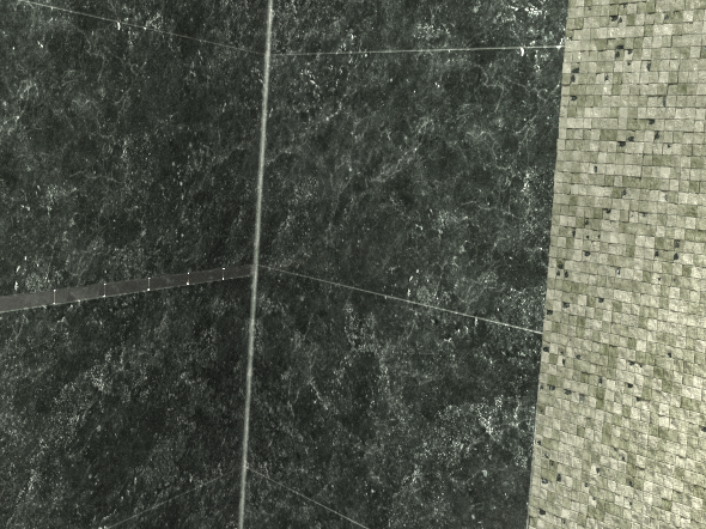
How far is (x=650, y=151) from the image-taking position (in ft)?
5.84

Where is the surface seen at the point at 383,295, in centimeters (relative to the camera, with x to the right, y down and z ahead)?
(7, 7, 239)

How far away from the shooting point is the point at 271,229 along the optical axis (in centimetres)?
276

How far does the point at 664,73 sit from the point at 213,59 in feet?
3.90

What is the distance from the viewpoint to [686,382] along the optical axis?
1.73 metres

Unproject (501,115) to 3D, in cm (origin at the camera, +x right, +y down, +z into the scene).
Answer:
(30, -30, 208)

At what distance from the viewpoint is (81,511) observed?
231 centimetres

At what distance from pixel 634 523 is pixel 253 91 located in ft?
4.86

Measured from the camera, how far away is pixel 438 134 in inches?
87.8

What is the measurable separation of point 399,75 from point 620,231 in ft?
2.36

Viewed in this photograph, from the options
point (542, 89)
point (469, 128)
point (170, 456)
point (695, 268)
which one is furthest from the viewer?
point (170, 456)

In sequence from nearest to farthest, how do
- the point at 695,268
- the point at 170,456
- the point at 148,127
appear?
the point at 695,268 < the point at 148,127 < the point at 170,456

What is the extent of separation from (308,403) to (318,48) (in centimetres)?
88

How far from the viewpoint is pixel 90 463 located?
7.59ft

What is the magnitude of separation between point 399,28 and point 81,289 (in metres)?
0.88

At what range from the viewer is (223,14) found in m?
2.56

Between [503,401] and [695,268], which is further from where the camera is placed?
[503,401]

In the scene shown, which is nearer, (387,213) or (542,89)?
(542,89)

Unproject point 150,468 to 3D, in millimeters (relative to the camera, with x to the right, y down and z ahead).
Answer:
(-467, 475, 2507)

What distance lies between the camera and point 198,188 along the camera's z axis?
2.55m

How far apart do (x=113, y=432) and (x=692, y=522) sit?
1273 mm

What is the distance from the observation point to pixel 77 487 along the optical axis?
2286 mm

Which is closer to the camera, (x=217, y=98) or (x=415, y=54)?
(x=415, y=54)
